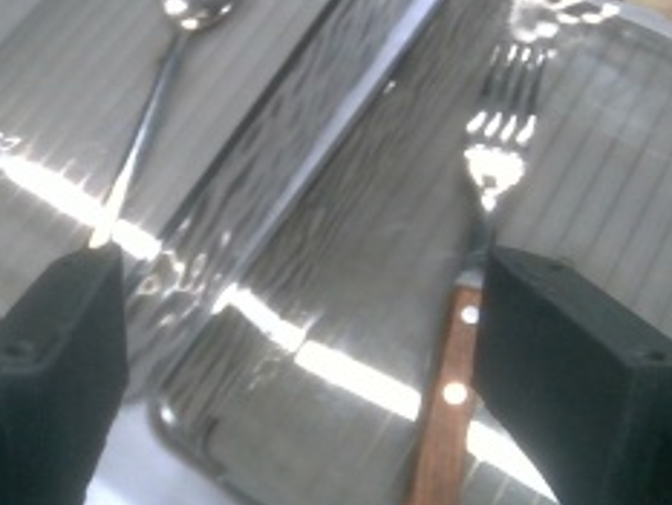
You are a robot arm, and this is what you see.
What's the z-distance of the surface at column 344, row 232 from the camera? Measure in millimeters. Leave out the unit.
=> 239
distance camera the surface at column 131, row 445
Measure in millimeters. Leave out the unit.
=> 205
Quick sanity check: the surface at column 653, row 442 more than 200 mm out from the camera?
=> No.
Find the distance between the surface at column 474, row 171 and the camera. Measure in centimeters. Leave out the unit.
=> 25.7
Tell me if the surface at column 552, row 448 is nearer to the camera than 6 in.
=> Yes.
